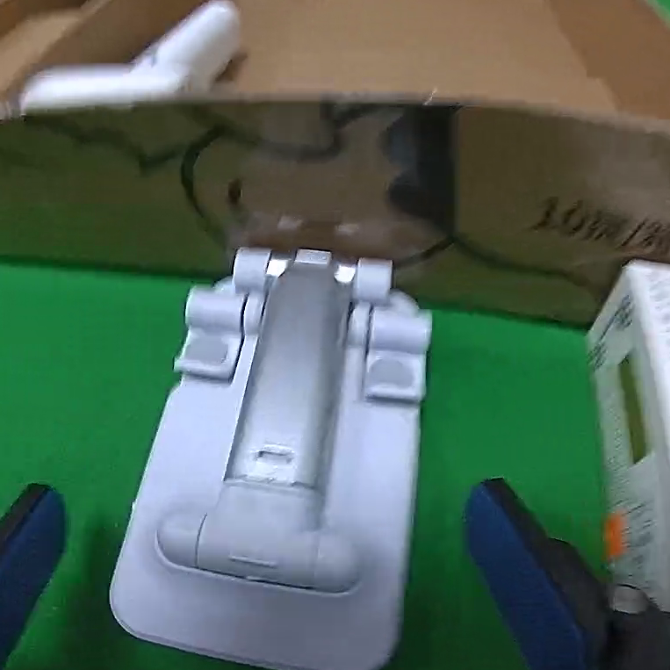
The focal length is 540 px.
Query: For a robot that picked up the white stand at pixel (324, 615), which way would it carry it to reach the cardboard box at pixel (436, 56), left or right in the frame?
Result: Right
Query: From the camera's point of view, does the cardboard box at pixel (436, 56) need to move closer or farther to get to the white stand at pixel (324, 615)?
Result: Closer
Query: Would the white stand at pixel (324, 615) be narrow enough to fit between fingers spread 0.1 meters apart? Yes or no?
Result: Yes
Query: Vertically in the image, from the cardboard box at pixel (436, 56) to the white stand at pixel (324, 615): up or down?
Result: Down
